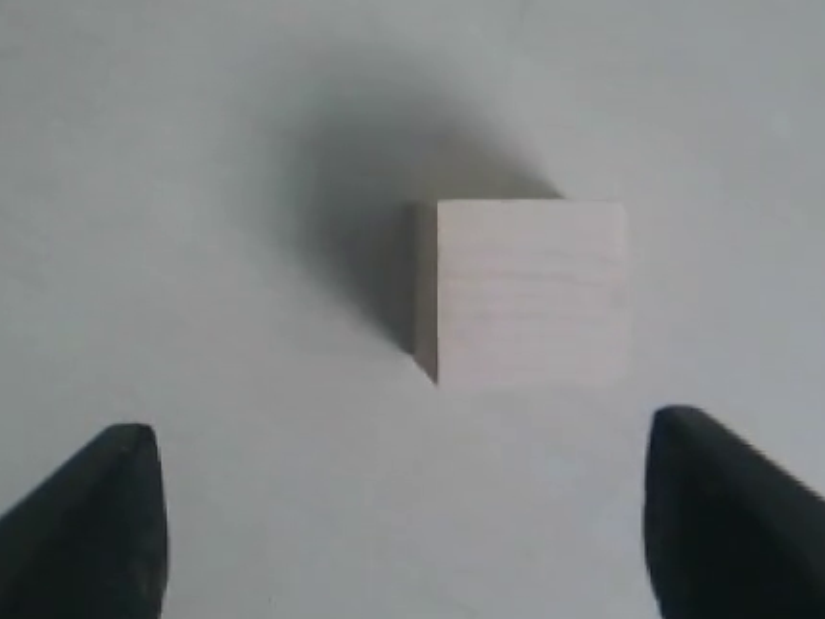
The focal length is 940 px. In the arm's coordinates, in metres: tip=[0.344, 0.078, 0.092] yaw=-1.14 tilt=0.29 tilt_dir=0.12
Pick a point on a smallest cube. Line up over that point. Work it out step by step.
Smallest cube: at (520, 278)
Where the gripper would land: (345, 324)
Offset right in the image ≈ 0.033 m
Offset up in the image ≈ 0.018 m
Image right, in the arm's axes = (cos(yaw), sin(yaw)) = (cos(-1.14), sin(-1.14)) = (0.418, -0.909)
Image up, in the arm's axes = (-sin(yaw), cos(yaw)) = (0.909, 0.418)
Move = offset right × image right + offset up × image up = 0.033 × (0.418, -0.909) + 0.018 × (0.909, 0.418) = (0.030, -0.022) m
Target = tip + move = (0.344, 0.078) + (0.030, -0.022) = (0.374, 0.056) m
Length of the move = √(0.030² + (-0.022)²) = 0.037 m
Lined up to begin with (within 0.02 m)? 0.037 ≥ 0.02, so no
